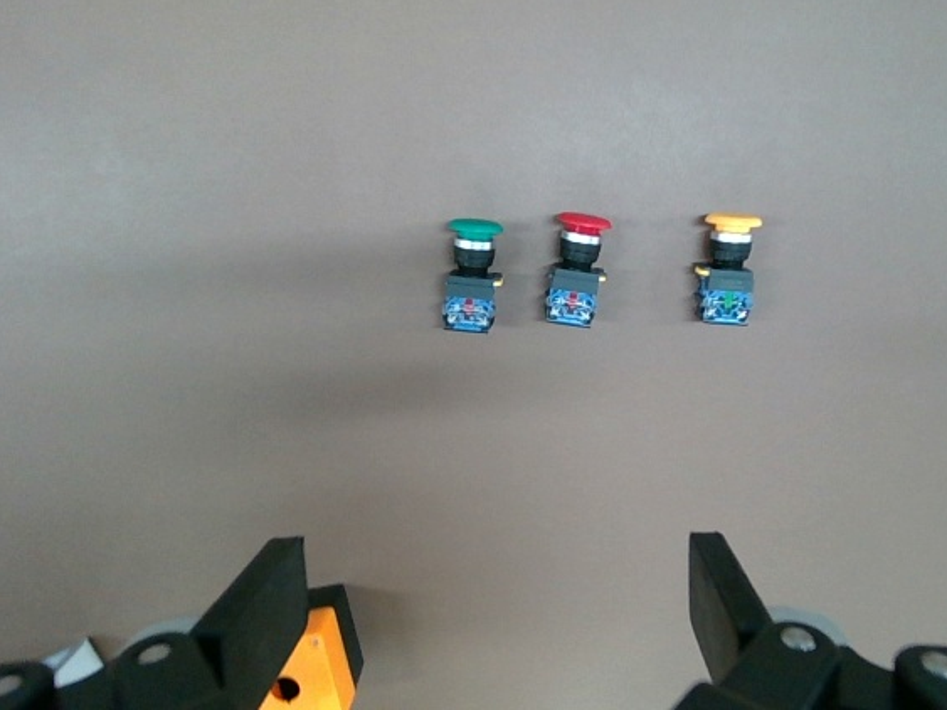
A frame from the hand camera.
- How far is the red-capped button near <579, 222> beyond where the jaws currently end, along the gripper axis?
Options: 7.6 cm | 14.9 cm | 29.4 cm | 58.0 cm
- 29.4 cm
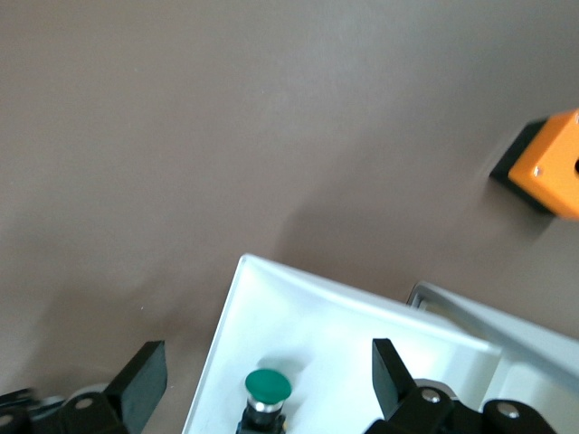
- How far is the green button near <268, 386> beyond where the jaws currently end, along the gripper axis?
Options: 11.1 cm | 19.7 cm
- 11.1 cm
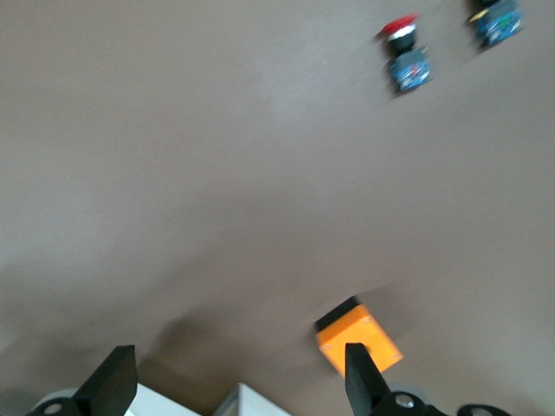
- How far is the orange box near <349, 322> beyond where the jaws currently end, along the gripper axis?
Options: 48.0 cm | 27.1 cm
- 27.1 cm
